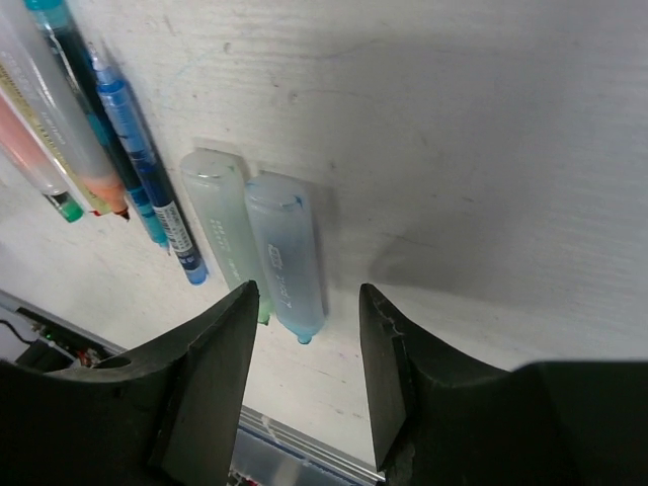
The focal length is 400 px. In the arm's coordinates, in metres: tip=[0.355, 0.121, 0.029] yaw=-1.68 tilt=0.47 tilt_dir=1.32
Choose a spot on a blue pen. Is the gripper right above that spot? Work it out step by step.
Blue pen: pixel (113, 91)
Spot straight below the gripper: (318, 277)
Error right in the picture ≈ -0.076 m
Error up in the picture ≈ 0.060 m
Picture right, in the arm's axes = (cos(yaw), sin(yaw)) = (cos(-1.68), sin(-1.68)) = (-0.109, -0.994)
Picture up, in the arm's axes = (-sin(yaw), cos(yaw)) = (0.994, -0.109)
Move = error right · picture right + error up · picture up = -0.076 · (-0.109, -0.994) + 0.060 · (0.994, -0.109) = (0.068, 0.069) m
Goal = tip + move = (0.355, 0.121) + (0.068, 0.069) = (0.423, 0.190) m
Distance to move = √(0.068² + 0.069²) = 0.097 m
Lined up (within 0.02 m)? 0.097 ≥ 0.02, so no
